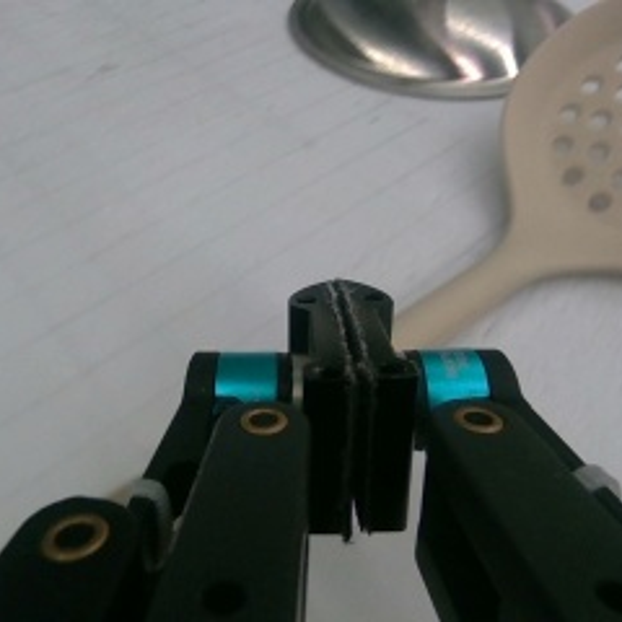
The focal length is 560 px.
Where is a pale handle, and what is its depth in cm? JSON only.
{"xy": [478, 291], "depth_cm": 17.1}
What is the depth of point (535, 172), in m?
0.19
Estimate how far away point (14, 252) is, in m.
0.19
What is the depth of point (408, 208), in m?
0.20
